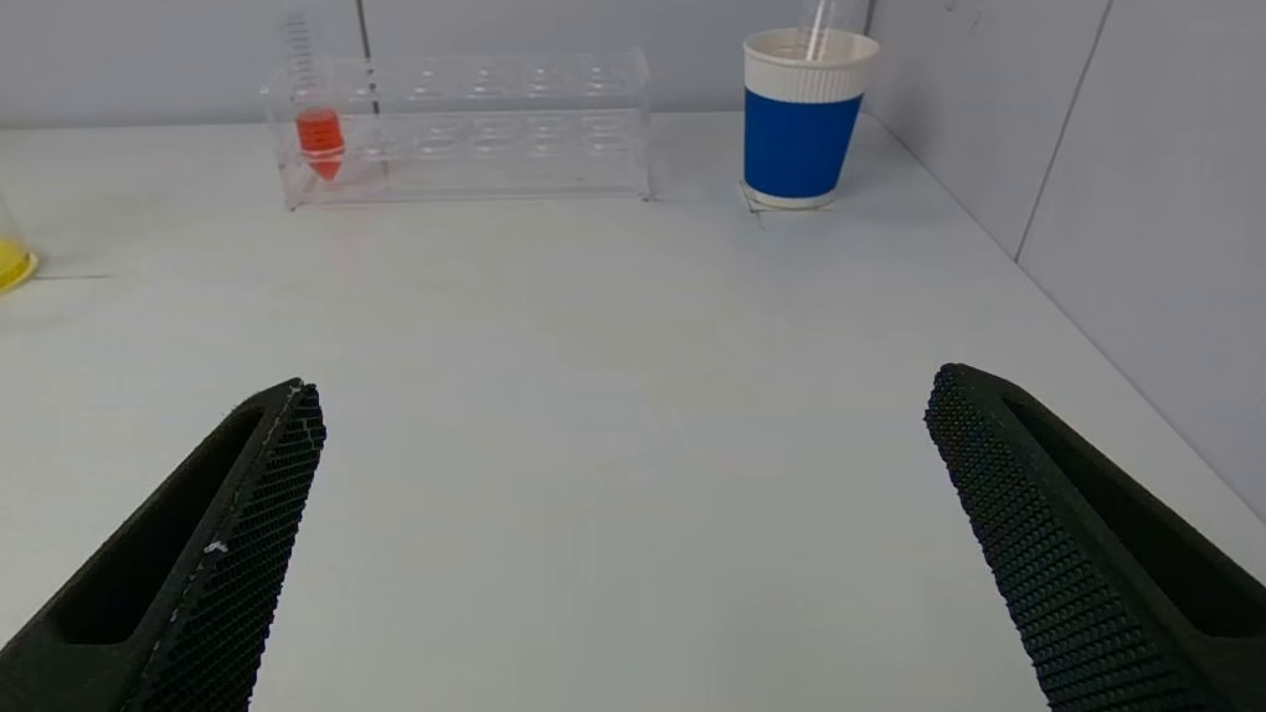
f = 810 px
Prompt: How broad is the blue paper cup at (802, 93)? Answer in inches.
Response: 2.5

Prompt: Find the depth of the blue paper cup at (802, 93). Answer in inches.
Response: 17.8

